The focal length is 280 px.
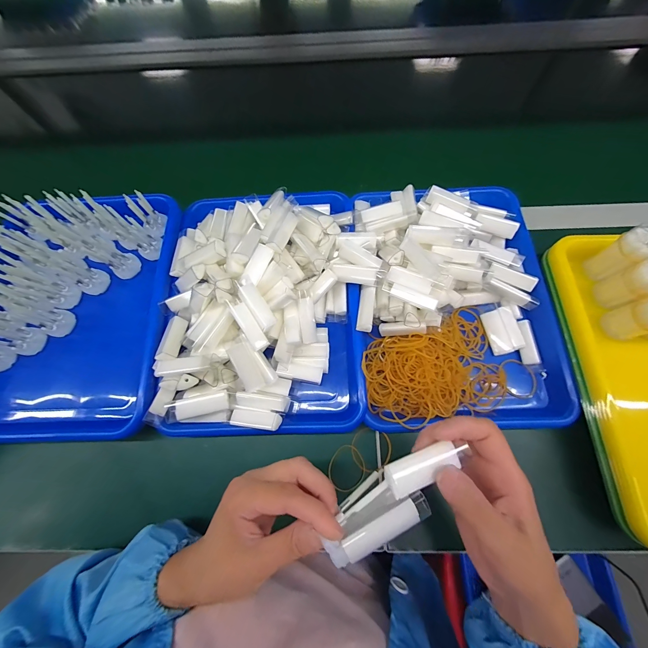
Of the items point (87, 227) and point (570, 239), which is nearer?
point (570, 239)

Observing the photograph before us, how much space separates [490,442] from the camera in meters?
0.201

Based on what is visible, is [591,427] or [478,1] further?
[478,1]

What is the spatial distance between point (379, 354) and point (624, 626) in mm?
629

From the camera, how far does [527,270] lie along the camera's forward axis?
37.7cm

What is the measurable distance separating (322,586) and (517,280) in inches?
16.10

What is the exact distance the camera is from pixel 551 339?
13.69 inches

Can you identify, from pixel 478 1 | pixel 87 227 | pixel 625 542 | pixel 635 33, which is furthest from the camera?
pixel 478 1

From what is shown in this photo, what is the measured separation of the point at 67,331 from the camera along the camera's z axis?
0.376 m

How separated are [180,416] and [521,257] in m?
0.465

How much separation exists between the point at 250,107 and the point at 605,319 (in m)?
1.463

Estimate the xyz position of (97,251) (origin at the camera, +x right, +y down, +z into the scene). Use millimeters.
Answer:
(-328, -105, 409)

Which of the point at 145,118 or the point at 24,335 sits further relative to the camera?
the point at 145,118

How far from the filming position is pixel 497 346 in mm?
355

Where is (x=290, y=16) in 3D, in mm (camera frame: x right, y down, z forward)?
(-150, -1394, 1280)

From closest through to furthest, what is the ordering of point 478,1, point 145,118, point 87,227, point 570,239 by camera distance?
point 570,239 < point 87,227 < point 478,1 < point 145,118

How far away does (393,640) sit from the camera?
23.5 centimetres

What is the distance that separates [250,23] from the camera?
49.87 inches

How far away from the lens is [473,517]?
0.185m

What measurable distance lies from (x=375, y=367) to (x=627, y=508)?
26.8 cm

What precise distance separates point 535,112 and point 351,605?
1712 millimetres

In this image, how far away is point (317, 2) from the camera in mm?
1250

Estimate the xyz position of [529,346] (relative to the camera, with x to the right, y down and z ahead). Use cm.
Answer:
(25.4, 2.8, 34.9)
